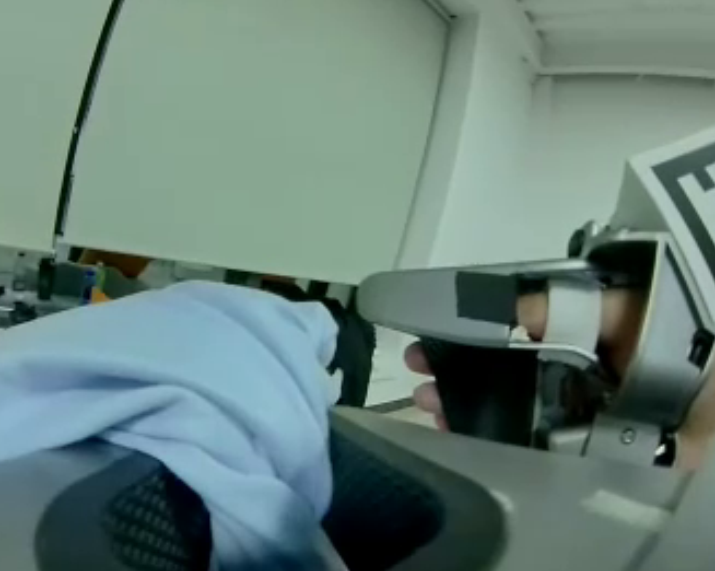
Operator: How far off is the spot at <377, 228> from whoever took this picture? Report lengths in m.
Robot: 1.79 m
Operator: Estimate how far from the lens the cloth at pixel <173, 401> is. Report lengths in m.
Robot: 0.07 m
